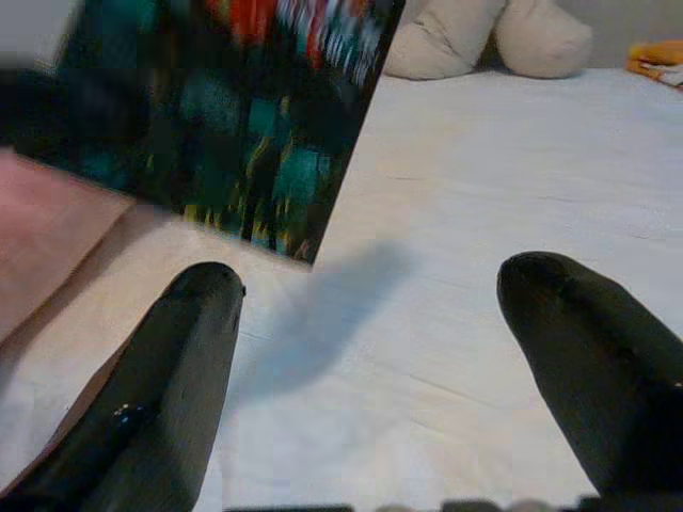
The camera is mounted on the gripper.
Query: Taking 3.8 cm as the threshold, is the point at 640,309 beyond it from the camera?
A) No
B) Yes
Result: B
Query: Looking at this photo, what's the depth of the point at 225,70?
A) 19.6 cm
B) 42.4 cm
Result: A
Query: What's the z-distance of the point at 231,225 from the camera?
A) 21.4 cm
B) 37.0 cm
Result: A
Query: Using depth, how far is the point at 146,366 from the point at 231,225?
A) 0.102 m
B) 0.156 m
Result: B
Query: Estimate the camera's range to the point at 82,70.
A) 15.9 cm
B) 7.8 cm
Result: A
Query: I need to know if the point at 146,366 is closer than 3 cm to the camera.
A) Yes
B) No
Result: B
